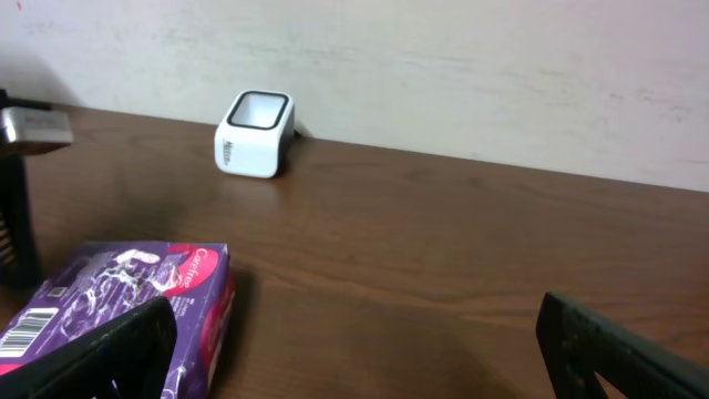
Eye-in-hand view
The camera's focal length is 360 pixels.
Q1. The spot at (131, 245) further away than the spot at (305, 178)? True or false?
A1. false

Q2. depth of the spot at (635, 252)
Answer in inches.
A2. 15.4 in

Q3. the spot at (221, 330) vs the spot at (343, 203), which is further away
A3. the spot at (343, 203)

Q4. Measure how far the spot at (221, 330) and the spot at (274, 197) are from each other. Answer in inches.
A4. 8.6 in

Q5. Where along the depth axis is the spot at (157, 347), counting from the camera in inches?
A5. 3.3 in

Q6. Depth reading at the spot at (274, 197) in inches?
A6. 17.5 in

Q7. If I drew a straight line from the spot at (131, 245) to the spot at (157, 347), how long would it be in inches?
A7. 8.7 in

